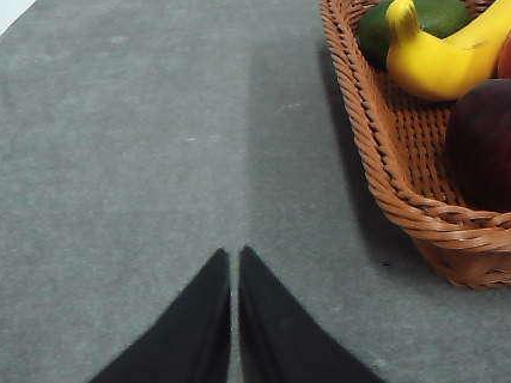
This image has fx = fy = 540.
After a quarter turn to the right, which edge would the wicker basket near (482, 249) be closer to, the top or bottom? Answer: bottom
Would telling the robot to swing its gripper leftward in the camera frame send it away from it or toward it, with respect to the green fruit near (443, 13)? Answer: away from it
